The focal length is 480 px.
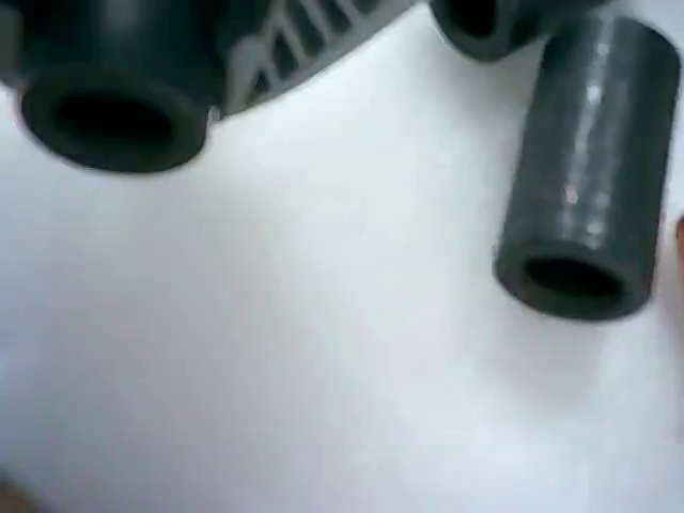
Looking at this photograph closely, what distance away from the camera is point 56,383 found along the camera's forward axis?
0.165 meters

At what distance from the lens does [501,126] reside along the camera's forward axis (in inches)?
5.51

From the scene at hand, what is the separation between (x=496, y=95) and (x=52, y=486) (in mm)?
203

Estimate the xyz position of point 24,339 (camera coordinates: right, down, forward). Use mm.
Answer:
(-102, 30, 159)

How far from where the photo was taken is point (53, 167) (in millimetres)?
141

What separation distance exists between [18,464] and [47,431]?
0.020 metres

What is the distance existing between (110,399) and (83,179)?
0.252 feet

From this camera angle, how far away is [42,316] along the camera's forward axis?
15.7cm

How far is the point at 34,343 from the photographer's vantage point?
16.0cm

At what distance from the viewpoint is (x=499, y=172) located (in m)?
0.144

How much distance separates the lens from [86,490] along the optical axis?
0.589ft

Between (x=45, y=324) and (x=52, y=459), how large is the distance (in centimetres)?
5.5

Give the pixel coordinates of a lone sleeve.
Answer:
[583,172]

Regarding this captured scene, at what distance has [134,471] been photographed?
0.178m

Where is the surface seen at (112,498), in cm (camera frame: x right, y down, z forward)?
(-8.3, 9.3, 18.1)
